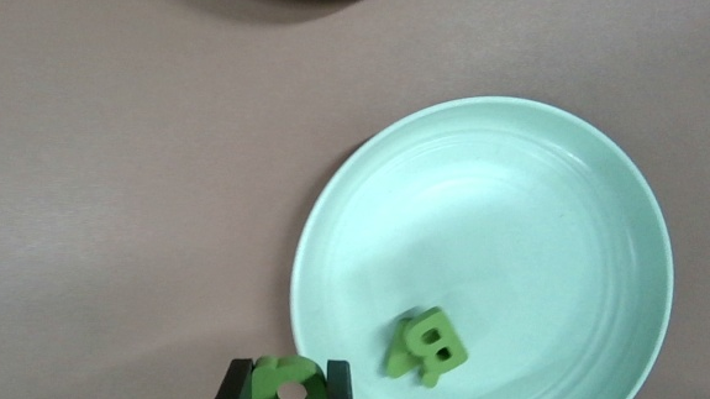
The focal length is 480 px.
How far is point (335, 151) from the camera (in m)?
0.256
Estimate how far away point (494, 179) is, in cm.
25.8
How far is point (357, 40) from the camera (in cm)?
25.1
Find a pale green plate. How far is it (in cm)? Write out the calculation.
Position in the image: (494, 210)
Endpoints: (337, 174), (644, 378)
Span in pixels = sqrt((644 - 337)**2 + (378 - 174)**2) = 369 px
Physical span ~ 19.3 cm
Distance from the camera = focal length * physical span / span in pixels = 480 * 19.3 / 369 = 25.1 cm
